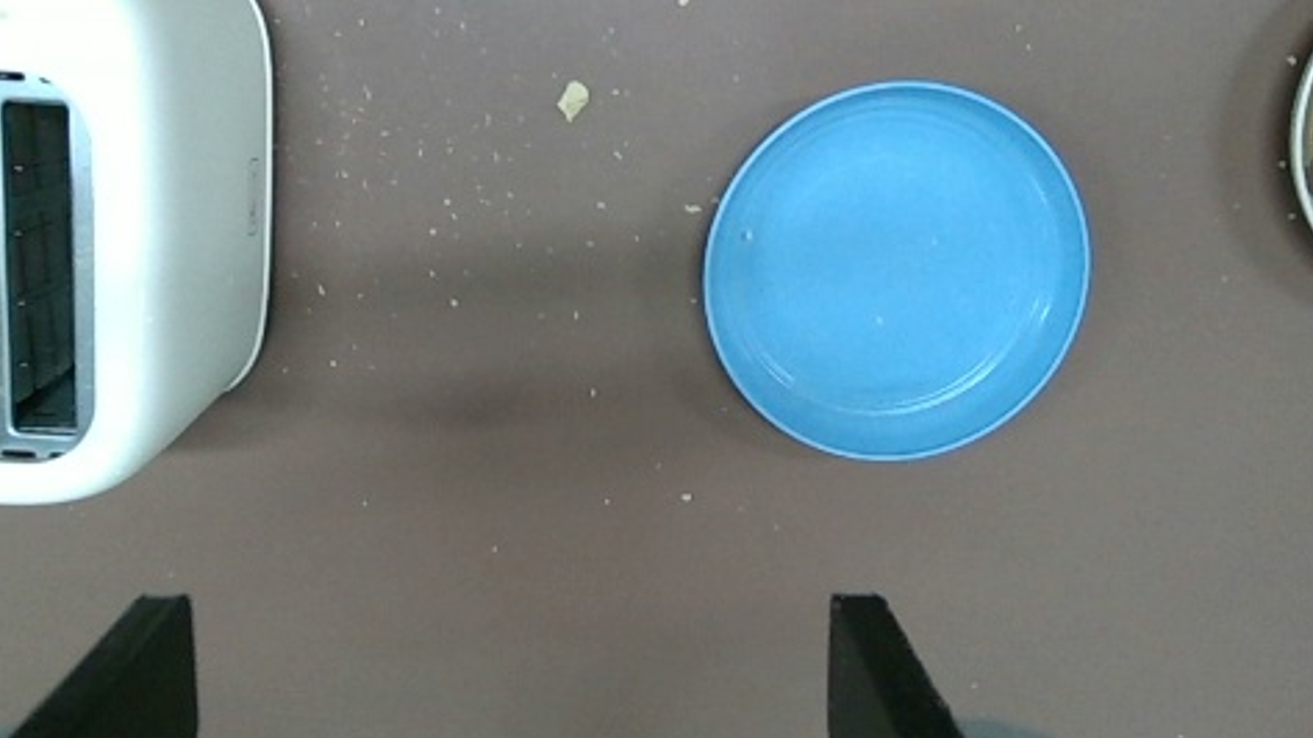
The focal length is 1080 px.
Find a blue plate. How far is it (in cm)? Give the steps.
Position in the image: (898, 262)
Edges: (706, 271), (1089, 271)
Apparent size = 1089 - 706 = 383 px
Physical size ~ 19.7 cm
Depth = focal length * physical size / apparent size = 1080 * 19.7 / 383 = 55.6 cm
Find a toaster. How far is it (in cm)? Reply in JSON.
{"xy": [95, 59], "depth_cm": 38.9}
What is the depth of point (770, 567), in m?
0.600
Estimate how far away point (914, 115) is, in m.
0.548
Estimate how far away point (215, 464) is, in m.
0.586
